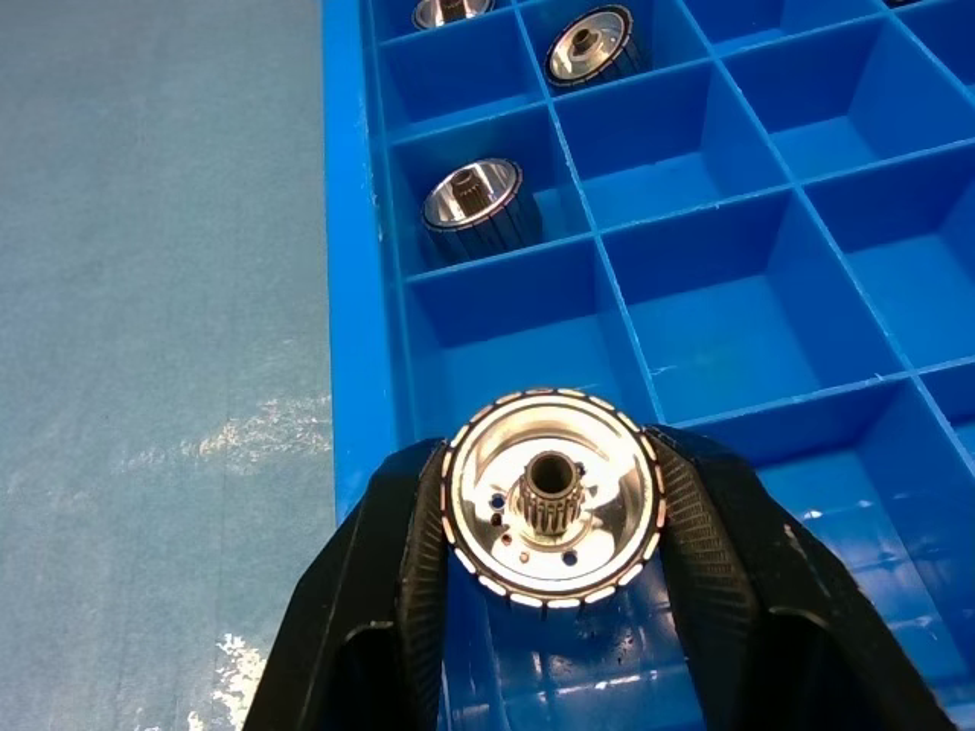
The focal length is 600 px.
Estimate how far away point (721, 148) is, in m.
0.174
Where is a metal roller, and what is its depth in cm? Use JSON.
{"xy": [553, 483], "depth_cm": 9.7}
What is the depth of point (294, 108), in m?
0.262
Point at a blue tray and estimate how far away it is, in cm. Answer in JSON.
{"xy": [750, 273], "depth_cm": 16.3}
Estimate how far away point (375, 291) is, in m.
0.125
